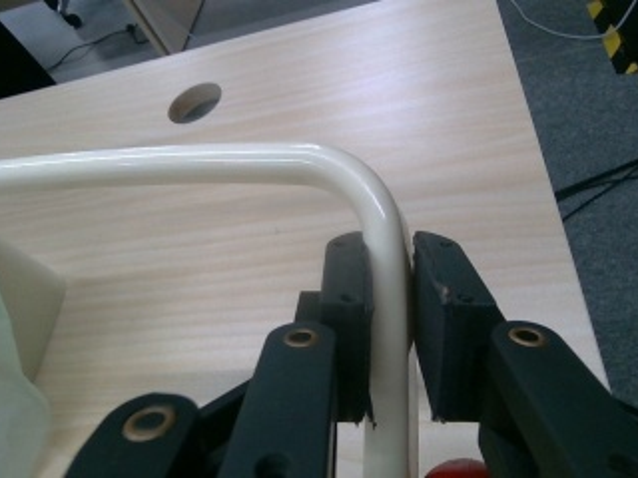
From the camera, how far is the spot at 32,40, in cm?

226.7 cm.

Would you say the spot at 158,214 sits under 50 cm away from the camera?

Yes.

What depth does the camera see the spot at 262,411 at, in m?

0.055 m.

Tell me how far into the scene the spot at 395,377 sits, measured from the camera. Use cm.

8.9 cm.

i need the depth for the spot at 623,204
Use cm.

88.6 cm.

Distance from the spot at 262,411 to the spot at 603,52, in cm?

141.4 cm.

